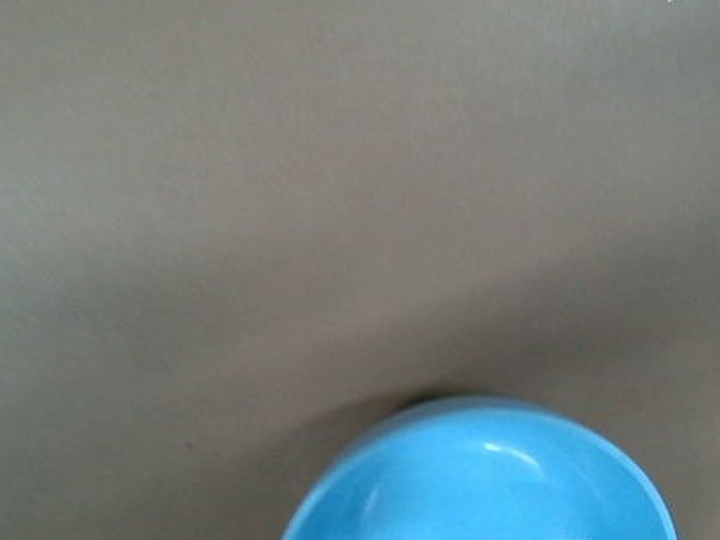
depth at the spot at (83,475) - 10.0 in
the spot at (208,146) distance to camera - 9.2 in
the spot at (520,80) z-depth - 9.1 in
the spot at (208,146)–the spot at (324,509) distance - 5.0 in
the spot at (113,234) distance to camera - 9.4 in
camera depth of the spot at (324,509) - 8.5 in
